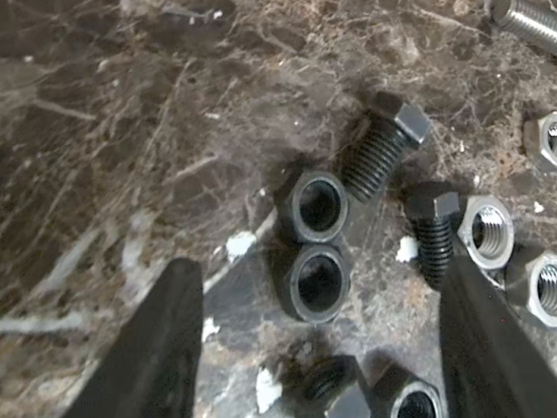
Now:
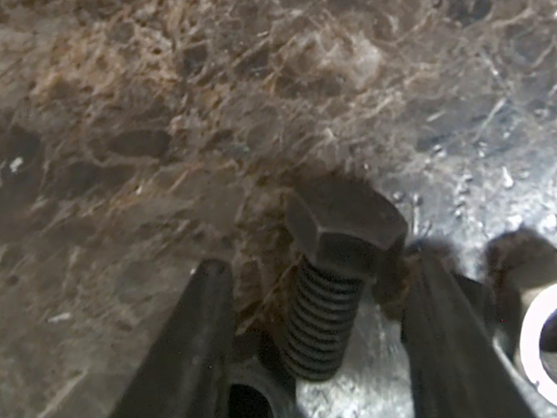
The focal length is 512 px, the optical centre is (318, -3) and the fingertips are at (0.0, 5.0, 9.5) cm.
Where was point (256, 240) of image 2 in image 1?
[334, 121]
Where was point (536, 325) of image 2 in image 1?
[472, 217]
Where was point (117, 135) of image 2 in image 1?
[278, 27]
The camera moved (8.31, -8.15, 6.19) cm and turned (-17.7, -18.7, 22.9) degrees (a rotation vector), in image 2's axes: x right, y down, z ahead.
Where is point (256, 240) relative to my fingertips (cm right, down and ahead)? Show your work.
Same point in image 1: (334, 121)
Lens distortion: small
With the camera's turn undone = (334, 121) rotated by (17.7, 18.7, -22.9) degrees = (522, -85)
Parallax in y = -85 - 240 = -325 px
Pixels from centre = -85 - (-3) = -82 px
Depth = (focal length · move down - pixels from centre · move ahead) / parallax = (512 · (-8.15) - (-82) · 6.19) / (-325) = (-4172.8 - (-507.58)) / (-325) = -3665.22 / (-325) = 11.3 cm
Right of the camera ≈ -1.4 cm
Down from the camera ≈ 5.0 cm
Offset = (right, down, depth) - fingertips = (-1.4, 5.0, 11.3) - (0.0, 5.0, 9.5) = (-1.4, 0.0, 1.8) cm
Between the fingers? no
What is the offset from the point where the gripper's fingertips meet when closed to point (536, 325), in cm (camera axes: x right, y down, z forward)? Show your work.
Same point in image 1: (472, 217)
Lens distortion: small
With the camera's turn undone = (472, 217) rotated by (17.7, 18.7, -22.9) degrees = (716, -47)
Parallax in y = -47 - 325 = -372 px
Pixels from centre = -47 - (-3) = -44 px
Depth = (focal length · move down - pixels from centre · move ahead) / parallax = (512 · (-8.15) - (-44) · 6.19) / (-372) = (-4172.8 - (-272.36)) / (-372) = -3900.44 / (-372) = 10.5 cm
Right of the camera ≈ 4.5 cm
Down from the camera ≈ 6.3 cm
Offset = (right, down, depth) - fingertips = (4.5, 6.3, 10.5) - (0.0, 5.0, 9.5) = (4.5, 1.3, 1.0) cm
Between the fingers? maybe
